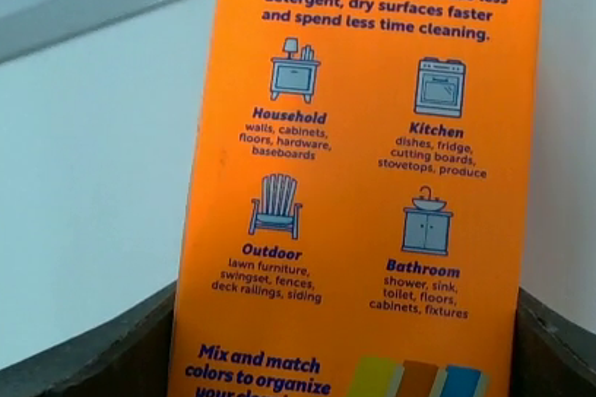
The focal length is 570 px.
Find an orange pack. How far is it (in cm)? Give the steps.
Location: (352, 248)
Endpoints: (195, 161), (525, 189)
Span in the image = sqrt((525 - 195)**2 + (189 - 161)**2) = 331 px
Actual span ~ 6.9 cm
Distance from the camera = focal length * actual span / span in the image = 570 * 6.9 / 331 = 11.9 cm
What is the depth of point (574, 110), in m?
0.178
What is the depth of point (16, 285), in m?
0.259
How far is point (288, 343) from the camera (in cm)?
11.6
